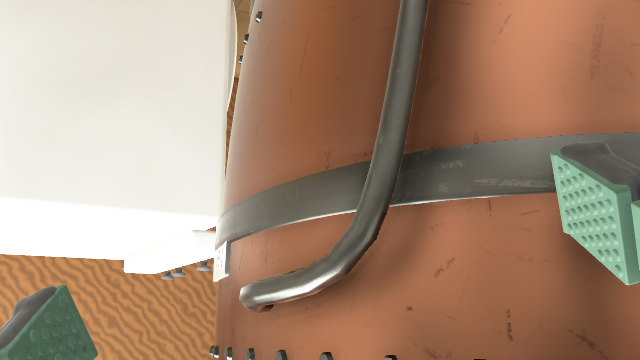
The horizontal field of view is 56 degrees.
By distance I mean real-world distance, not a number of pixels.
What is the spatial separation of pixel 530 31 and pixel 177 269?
1.54 metres

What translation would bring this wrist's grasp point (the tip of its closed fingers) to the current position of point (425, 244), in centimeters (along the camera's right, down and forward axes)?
(4.0, 0.2, 4.8)

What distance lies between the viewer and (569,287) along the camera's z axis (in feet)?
0.63

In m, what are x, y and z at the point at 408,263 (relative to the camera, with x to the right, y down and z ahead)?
(0.032, 0.031, 0.220)

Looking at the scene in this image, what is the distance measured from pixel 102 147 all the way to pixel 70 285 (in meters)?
1.35

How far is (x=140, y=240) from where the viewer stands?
1.45m

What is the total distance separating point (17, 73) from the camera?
3.576 ft

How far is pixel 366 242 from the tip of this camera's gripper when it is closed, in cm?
4.6

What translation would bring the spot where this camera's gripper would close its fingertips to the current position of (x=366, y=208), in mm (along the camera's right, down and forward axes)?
(18, -12, 41)

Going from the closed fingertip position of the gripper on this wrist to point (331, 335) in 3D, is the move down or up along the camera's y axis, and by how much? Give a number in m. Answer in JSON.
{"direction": "down", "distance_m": 0.040}

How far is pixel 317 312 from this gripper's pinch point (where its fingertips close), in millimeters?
82

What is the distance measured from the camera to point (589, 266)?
19.3 centimetres

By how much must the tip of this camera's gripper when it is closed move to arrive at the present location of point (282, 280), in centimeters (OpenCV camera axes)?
(-1.3, 1.7, 6.3)

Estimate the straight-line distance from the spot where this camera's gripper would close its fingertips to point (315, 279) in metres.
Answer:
0.05

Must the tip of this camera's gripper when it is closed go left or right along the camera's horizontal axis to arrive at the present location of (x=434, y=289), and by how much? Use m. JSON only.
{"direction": "right", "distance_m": 0.042}

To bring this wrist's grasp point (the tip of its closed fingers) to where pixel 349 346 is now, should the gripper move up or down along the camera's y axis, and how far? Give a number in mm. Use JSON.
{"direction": "down", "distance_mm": 42}

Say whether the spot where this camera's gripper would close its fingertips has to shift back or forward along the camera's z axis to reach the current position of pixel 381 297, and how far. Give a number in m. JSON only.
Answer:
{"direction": "forward", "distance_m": 0.055}

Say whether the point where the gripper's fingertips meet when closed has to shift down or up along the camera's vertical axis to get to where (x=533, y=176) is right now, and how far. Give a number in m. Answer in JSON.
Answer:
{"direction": "up", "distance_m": 0.023}

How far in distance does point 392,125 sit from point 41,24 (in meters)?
1.10

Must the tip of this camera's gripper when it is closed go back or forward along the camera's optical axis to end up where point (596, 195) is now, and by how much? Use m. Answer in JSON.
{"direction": "back", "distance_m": 0.031}
